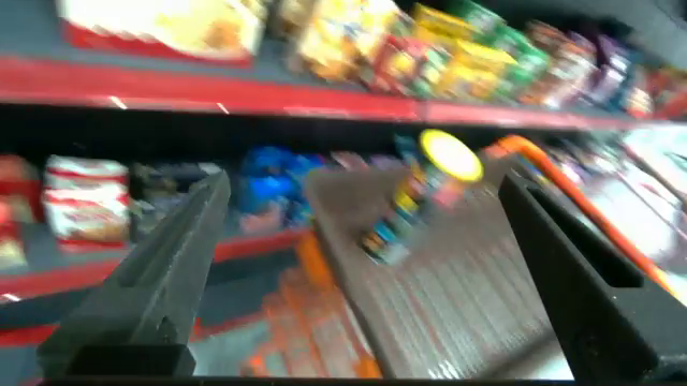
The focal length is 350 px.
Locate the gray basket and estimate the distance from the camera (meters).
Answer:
(451, 290), 0.565 meters

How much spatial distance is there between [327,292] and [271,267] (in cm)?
70.9

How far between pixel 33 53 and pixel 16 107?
0.399 m

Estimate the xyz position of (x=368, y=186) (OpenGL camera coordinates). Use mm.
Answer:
(47, 9, -584)

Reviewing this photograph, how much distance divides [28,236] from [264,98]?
499 millimetres

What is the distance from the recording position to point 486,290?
594 millimetres

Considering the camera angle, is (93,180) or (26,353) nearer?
(93,180)

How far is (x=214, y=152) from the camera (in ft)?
3.003

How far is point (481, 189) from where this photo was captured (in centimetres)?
76.9

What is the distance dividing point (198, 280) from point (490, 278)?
0.613m

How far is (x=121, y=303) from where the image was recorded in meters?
0.071

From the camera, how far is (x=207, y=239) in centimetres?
10.3

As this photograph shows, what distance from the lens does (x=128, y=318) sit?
6.8cm

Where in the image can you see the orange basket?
[311,311]

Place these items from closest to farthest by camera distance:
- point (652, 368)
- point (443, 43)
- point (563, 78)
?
point (652, 368), point (443, 43), point (563, 78)

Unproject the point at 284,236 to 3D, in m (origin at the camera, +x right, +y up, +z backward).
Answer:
(-0.134, -0.108, -0.855)

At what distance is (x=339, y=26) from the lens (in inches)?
20.01

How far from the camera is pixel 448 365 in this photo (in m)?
0.481

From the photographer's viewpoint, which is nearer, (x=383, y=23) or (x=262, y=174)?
(x=383, y=23)
